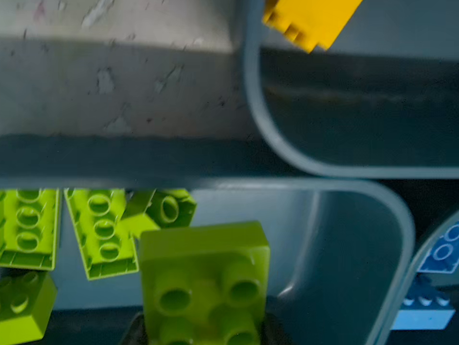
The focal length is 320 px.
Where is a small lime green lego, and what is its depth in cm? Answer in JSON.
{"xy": [204, 266], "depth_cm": 7.9}
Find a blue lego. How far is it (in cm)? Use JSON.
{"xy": [443, 259], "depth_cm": 22.0}
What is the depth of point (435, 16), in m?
0.180
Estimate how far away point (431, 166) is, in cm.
13.4
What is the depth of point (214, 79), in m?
0.180
